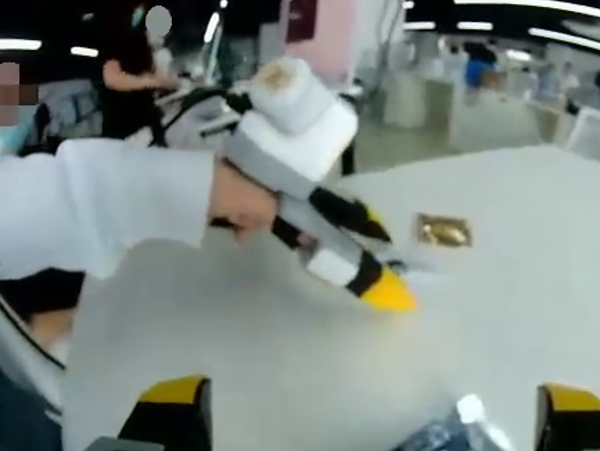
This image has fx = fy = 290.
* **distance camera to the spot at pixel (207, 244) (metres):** 0.346
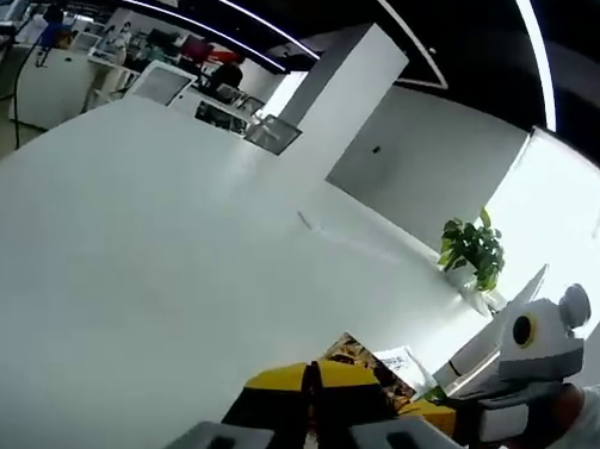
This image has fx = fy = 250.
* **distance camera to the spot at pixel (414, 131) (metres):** 2.972
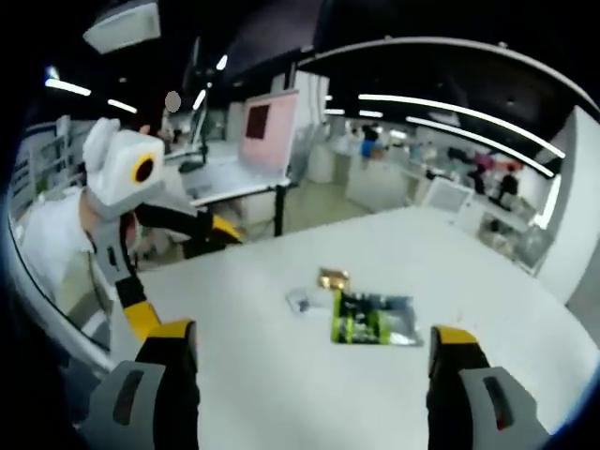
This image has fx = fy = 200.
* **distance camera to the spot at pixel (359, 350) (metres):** 0.254
